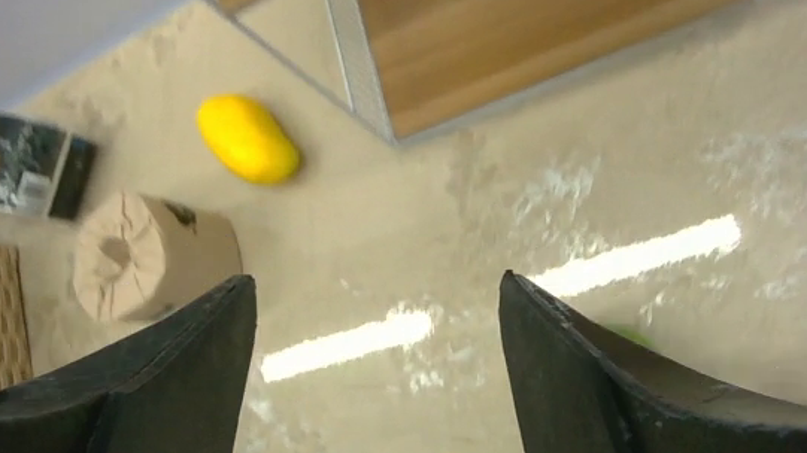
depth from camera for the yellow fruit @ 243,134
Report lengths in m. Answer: 0.537 meters.
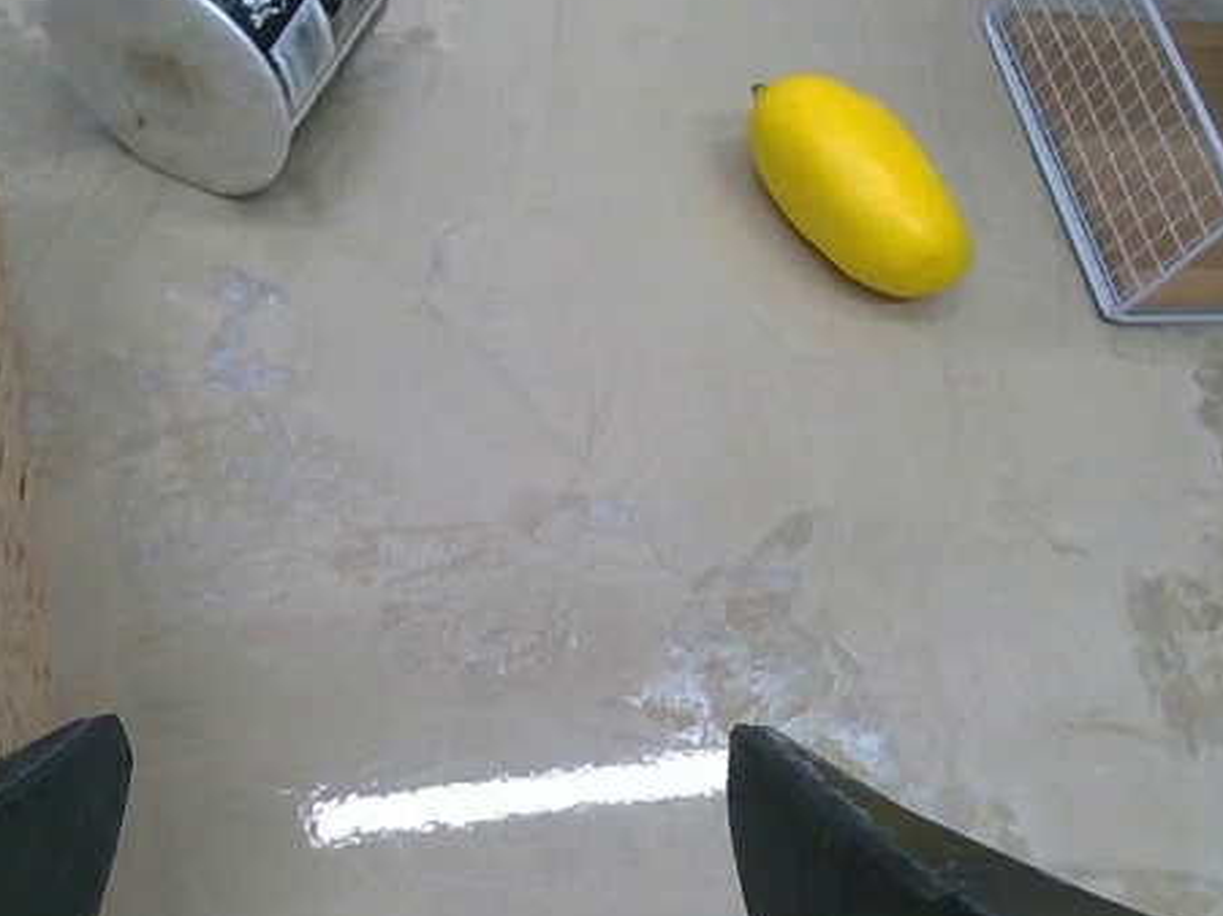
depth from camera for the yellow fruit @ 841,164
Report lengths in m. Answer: 0.451 meters.
